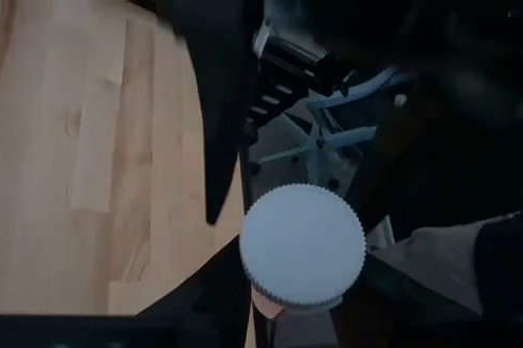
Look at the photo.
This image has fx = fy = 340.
- the white ribbed cap at (303, 241) breadth: 2.7 centimetres
- the white ribbed cap at (303, 241) depth: 7.4 centimetres
